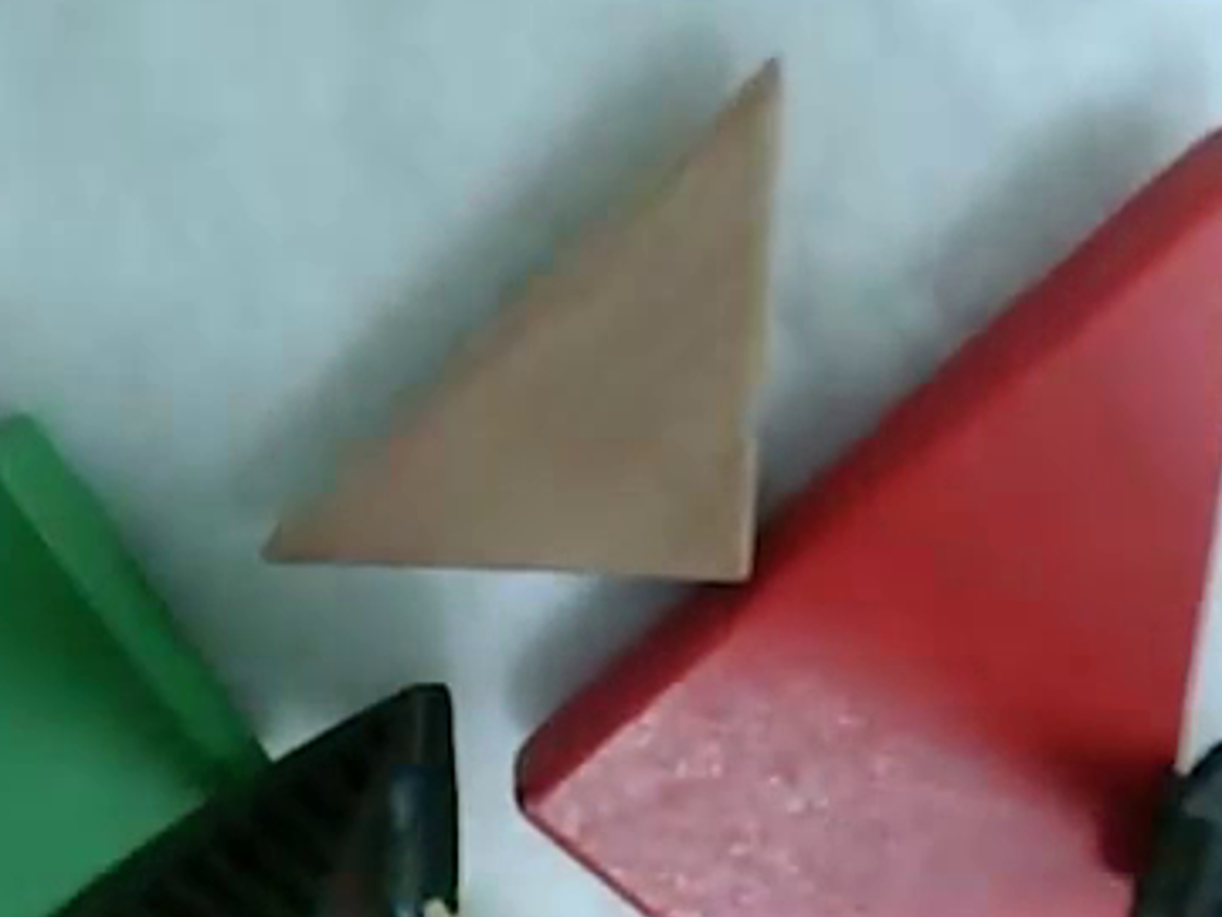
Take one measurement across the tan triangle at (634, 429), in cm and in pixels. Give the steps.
True size ≈ 2.3 cm
Opposite edges: (512, 299), (751, 554)
Size in pixels = √((751 - 512)² + (554 - 299)²) = 349 px
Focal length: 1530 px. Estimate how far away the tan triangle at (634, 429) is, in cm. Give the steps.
Depth = focal length × true size / size in pixels = 1530 × 2.3 / 349 = 10.1 cm
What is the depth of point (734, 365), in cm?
9.7
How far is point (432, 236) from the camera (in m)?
0.10
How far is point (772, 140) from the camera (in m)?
0.09
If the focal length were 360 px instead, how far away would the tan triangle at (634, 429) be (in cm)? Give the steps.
Depth = focal length × true size / size in pixels = 360 × 2.3 / 349 = 2.4 cm
